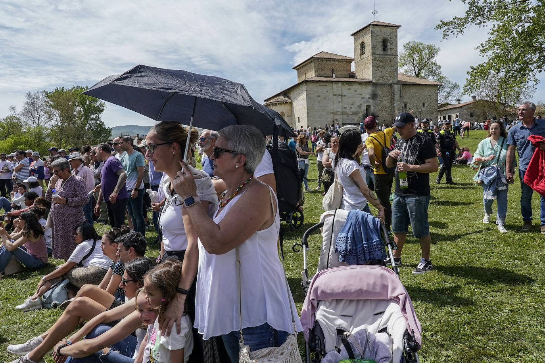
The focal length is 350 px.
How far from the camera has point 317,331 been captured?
8.73 ft

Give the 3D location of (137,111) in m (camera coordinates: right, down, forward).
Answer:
(-1.19, -0.62, 3.06)

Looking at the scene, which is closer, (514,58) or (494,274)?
(494,274)

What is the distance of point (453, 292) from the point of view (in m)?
4.16

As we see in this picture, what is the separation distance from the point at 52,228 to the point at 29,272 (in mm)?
1172

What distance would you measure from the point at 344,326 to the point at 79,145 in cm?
6740

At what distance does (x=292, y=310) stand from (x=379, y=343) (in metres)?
0.98

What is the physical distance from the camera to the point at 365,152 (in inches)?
281

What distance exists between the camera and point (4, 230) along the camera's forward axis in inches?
244

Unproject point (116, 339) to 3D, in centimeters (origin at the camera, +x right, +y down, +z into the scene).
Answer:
(-129, 131, 288)

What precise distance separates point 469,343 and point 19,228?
289 inches

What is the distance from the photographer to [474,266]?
16.1 ft

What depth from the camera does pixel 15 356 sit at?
12.1ft

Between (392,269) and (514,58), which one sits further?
(514,58)

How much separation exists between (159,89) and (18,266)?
241 inches

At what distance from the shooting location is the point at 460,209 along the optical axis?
8.48 m

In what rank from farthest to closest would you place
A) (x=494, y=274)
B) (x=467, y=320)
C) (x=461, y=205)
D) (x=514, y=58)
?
(x=514, y=58) → (x=461, y=205) → (x=494, y=274) → (x=467, y=320)

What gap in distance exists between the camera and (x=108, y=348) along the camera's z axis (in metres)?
2.96

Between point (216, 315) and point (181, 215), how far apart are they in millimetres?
825

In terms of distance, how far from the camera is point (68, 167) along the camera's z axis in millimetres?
5734

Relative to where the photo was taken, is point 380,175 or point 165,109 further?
point 380,175

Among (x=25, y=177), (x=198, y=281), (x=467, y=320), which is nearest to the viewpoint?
(x=198, y=281)

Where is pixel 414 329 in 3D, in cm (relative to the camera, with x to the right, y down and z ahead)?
(100, 104, 244)
